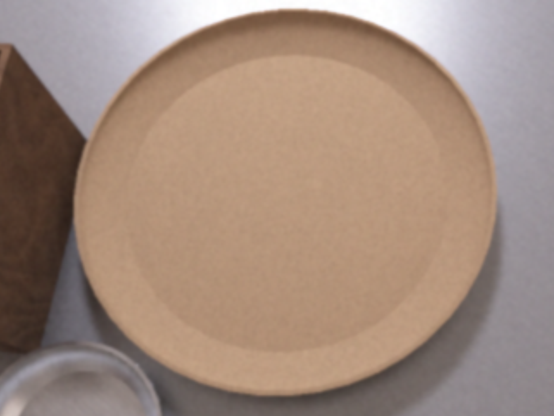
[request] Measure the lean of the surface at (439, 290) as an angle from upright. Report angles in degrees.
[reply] ~61 deg.
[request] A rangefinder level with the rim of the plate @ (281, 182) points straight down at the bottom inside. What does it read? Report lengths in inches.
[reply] ~0.6 inches.
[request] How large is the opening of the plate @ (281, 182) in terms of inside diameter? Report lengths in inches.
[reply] ~9.9 inches.
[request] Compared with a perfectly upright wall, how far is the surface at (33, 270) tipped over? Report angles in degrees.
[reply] ~0 deg.
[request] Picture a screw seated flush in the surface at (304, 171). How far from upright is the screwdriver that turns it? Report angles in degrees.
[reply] ~0 deg.
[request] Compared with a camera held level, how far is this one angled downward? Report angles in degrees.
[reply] ~66 deg.
